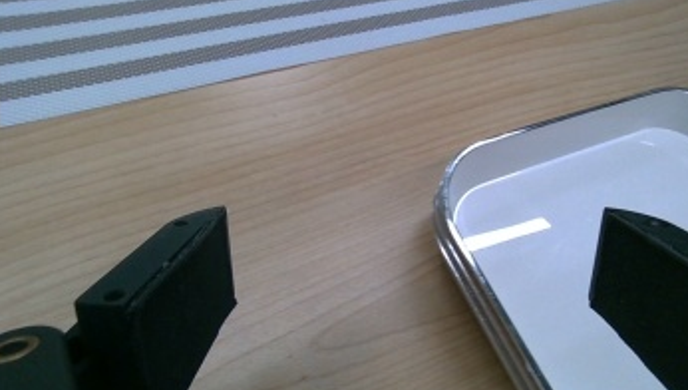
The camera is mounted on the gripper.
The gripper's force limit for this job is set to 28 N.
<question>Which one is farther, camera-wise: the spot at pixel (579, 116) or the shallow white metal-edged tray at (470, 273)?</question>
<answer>The spot at pixel (579, 116).</answer>
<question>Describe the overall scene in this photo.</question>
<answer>A robot gripper's two black fingers are seen over a light wood-grain surface. A shallow white tray with a shiny metallic rim sits on the right, partly out of frame. A striped white and grey-brown material runs along the top edge.</answer>
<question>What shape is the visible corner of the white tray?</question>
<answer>The visible corner of the tray is rounded.</answer>
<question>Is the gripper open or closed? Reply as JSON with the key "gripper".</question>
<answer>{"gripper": "open"}</answer>
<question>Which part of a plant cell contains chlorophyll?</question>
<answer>The chloroplasts</answer>
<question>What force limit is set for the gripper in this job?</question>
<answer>The gripper's force limit is set to 28 N.</answer>
